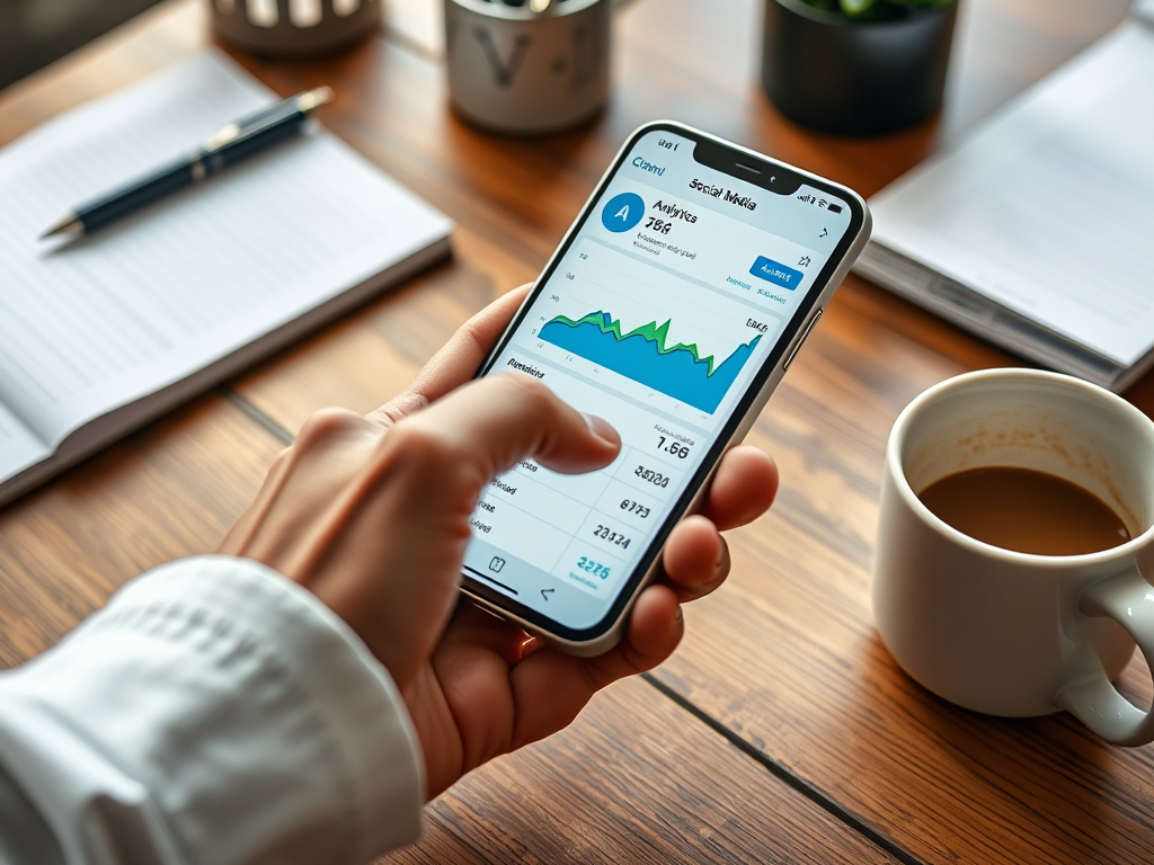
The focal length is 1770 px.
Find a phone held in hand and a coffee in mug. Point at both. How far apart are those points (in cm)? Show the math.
Phone held in hand: at (651, 366), depth ≈ 53.4 cm
Coffee in mug: at (1026, 513), depth ≈ 52.7 cm
Gap across the image ≈ 12.0 cm
Depth gap = 53.4 - 52.7 = 0.7 cm
Total distance = √(gap across the image² + depth gap²) = √(12.0² + 0.7²) = 12.0 cm
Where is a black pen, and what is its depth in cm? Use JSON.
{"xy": [197, 161], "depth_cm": 67.8}
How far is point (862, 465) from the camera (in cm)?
58.8
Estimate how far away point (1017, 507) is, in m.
0.53
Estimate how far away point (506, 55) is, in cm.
68.7
